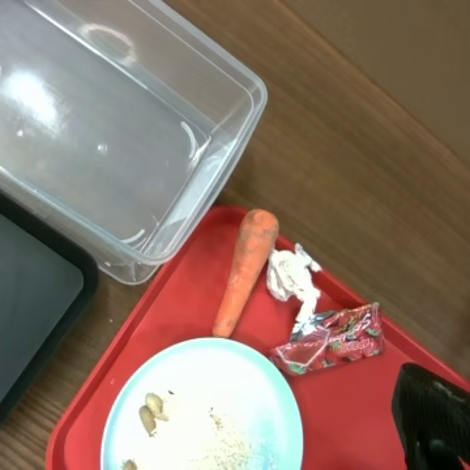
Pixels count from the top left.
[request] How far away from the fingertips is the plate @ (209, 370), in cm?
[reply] 30.4 centimetres
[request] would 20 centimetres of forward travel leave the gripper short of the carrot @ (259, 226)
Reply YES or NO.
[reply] YES
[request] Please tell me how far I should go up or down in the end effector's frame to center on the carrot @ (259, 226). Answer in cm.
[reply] 9.2 centimetres down
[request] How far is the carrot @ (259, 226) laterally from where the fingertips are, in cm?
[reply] 6.2 centimetres right
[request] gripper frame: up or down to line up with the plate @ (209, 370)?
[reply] down
